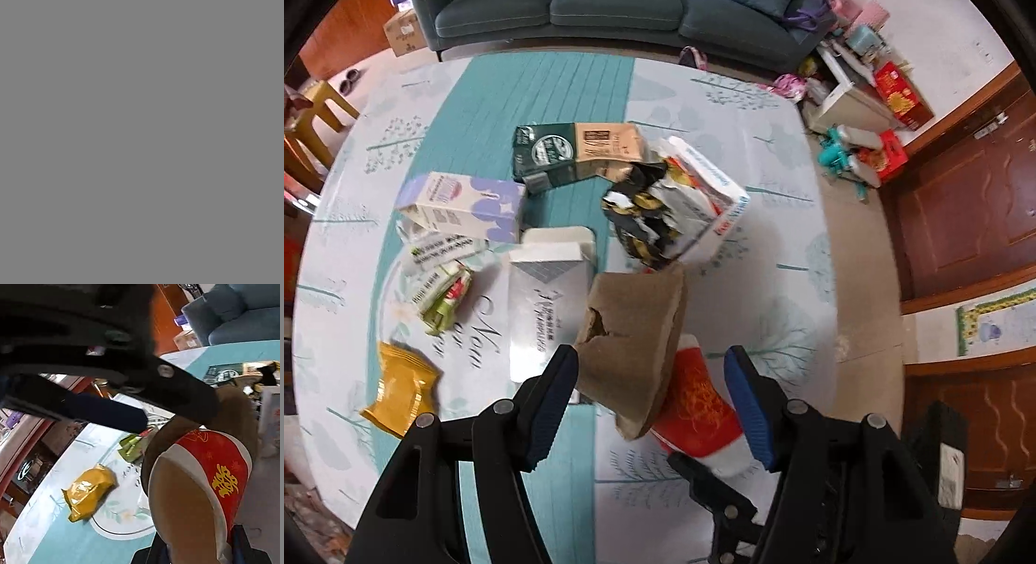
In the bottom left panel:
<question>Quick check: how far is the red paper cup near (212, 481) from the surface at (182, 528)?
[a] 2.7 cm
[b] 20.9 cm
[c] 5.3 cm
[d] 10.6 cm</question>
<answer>[a] 2.7 cm</answer>
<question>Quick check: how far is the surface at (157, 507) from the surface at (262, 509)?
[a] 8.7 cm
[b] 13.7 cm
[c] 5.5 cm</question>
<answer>[a] 8.7 cm</answer>
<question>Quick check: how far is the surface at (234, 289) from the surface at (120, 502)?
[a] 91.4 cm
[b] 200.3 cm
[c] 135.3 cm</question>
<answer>[b] 200.3 cm</answer>
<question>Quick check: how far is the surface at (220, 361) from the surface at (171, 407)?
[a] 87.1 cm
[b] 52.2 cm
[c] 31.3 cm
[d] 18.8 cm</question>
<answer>[c] 31.3 cm</answer>
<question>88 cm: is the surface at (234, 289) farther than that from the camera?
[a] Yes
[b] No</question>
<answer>[a] Yes</answer>
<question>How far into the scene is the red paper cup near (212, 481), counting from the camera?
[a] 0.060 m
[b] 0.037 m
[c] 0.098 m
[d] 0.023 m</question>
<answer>[c] 0.098 m</answer>
